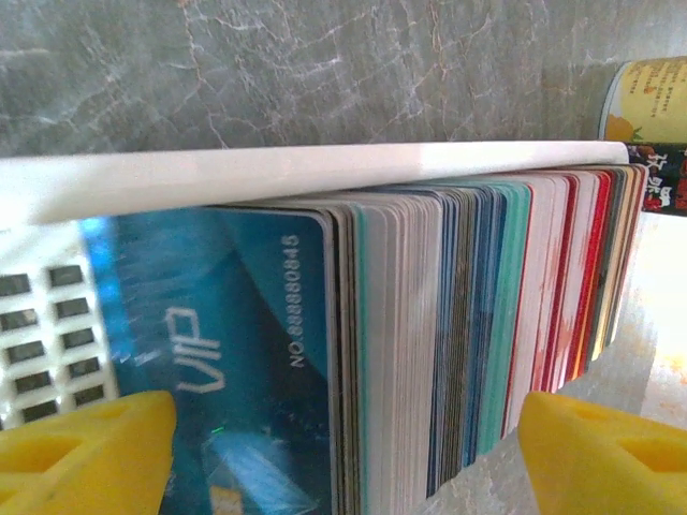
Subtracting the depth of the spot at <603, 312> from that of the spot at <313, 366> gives -99mm.
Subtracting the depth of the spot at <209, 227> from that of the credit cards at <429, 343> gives 22mm.
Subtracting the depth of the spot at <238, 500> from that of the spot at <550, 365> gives 56mm.
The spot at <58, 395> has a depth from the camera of 92mm.
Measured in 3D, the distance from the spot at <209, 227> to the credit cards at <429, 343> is 55mm.
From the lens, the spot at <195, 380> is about 90mm away.
